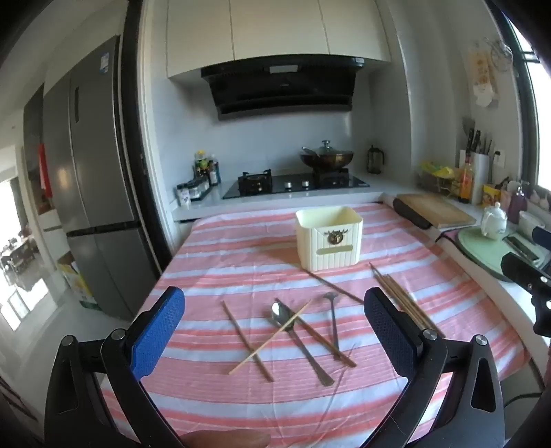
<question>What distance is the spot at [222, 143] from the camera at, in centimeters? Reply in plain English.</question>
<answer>The range from the camera to the spot at [222, 143] is 136.9 centimeters.</answer>
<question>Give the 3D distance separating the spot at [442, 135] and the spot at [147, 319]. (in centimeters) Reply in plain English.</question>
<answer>The 3D distance between the spot at [442, 135] and the spot at [147, 319] comes to 129.6 centimeters.</answer>
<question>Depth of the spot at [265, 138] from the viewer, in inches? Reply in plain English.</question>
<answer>Measured from the camera, the spot at [265, 138] is 53.7 inches away.</answer>
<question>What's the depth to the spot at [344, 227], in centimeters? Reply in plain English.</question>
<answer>The spot at [344, 227] is at a depth of 48.9 centimeters.</answer>
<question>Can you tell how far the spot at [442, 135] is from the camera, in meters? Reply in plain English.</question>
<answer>Seen from the camera, the spot at [442, 135] lies at a depth of 0.780 meters.</answer>
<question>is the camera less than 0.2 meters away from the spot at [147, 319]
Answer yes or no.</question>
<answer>Yes.</answer>
